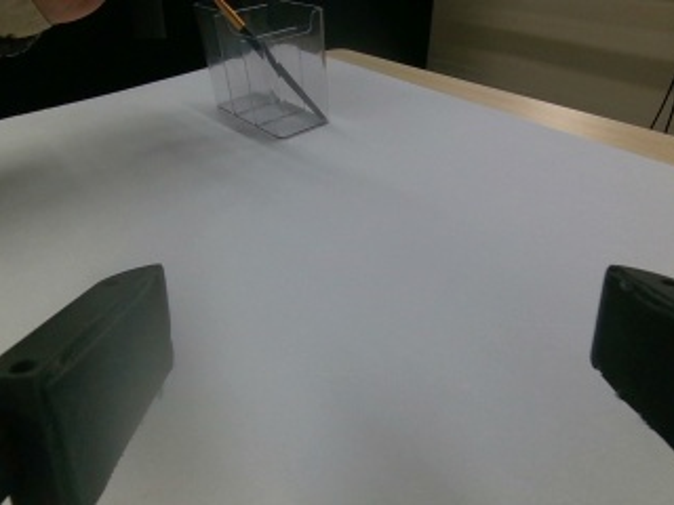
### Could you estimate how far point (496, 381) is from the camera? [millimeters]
Somewhere near 200 millimeters.

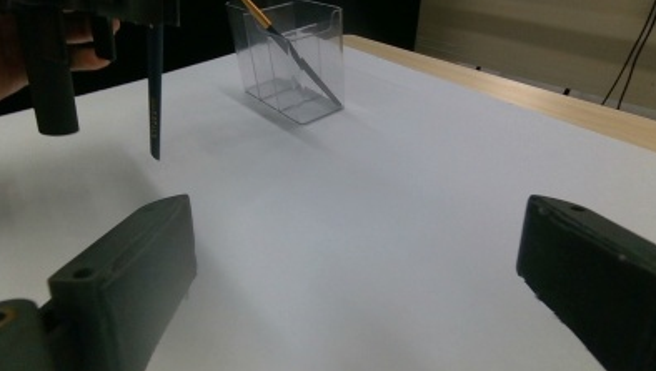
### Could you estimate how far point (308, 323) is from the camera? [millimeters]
Somewhere near 193 millimeters.

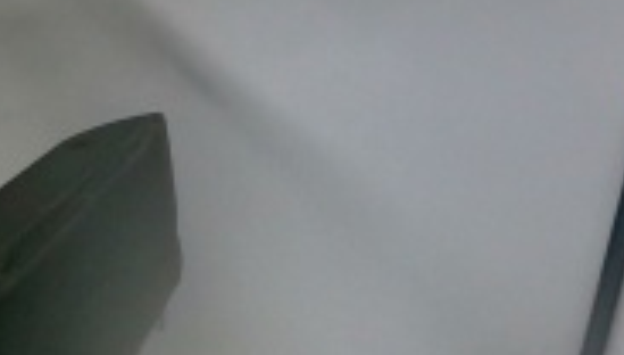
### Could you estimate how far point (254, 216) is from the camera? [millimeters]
Somewhere near 250 millimeters.

